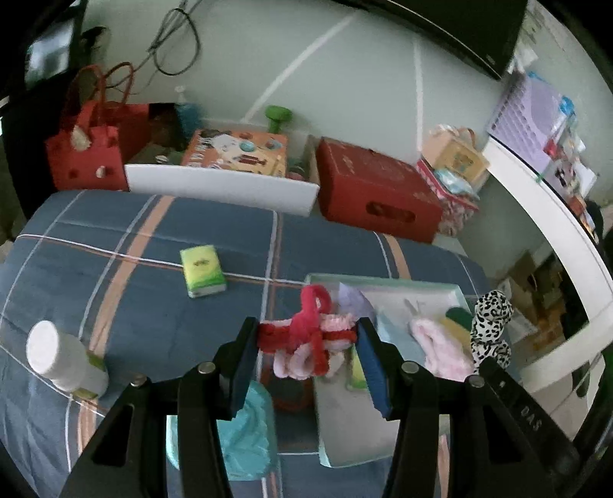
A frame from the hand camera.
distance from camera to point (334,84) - 519 millimeters
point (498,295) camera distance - 162 millimeters
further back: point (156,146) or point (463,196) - Point (463,196)
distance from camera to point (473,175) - 623 millimeters
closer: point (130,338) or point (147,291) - Point (130,338)
